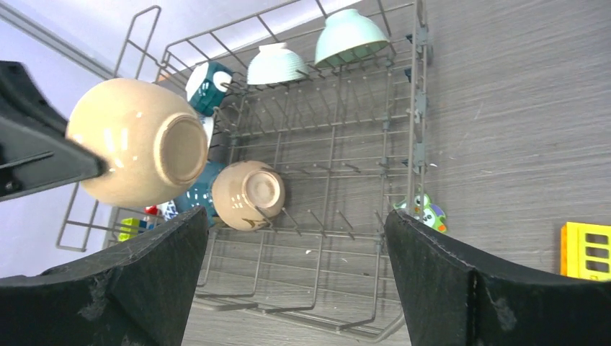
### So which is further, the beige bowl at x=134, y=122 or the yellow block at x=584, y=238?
the yellow block

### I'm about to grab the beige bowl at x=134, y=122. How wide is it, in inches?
around 3.1 in

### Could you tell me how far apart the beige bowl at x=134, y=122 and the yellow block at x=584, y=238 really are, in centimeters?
around 44.8 cm

